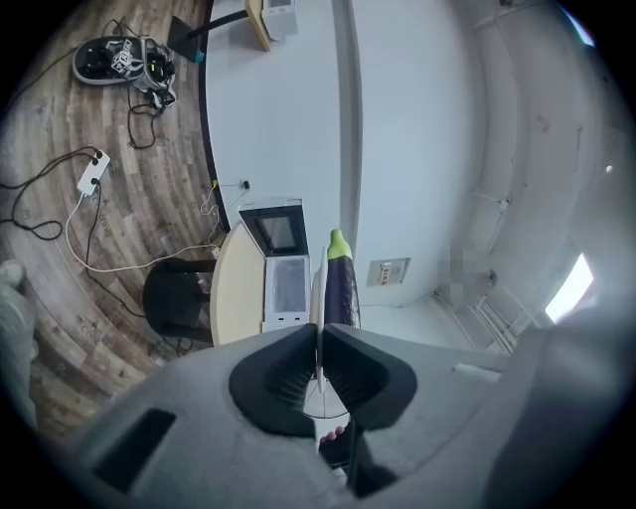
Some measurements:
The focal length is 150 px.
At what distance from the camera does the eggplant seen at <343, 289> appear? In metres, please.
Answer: 0.143 metres.
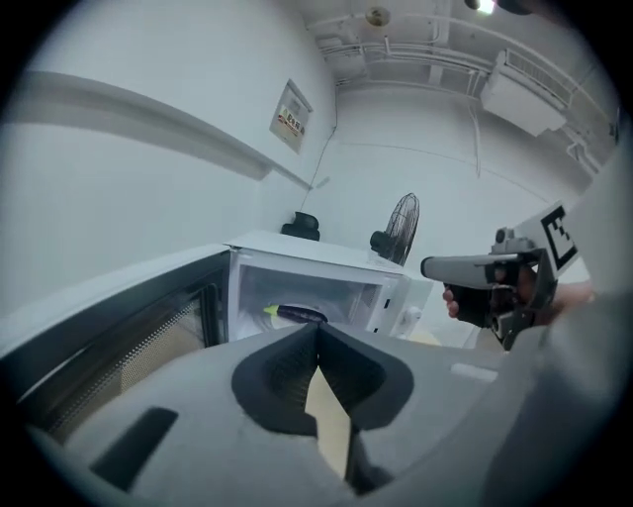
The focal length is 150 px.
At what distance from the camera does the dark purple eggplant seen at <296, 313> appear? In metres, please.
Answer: 0.351 metres.
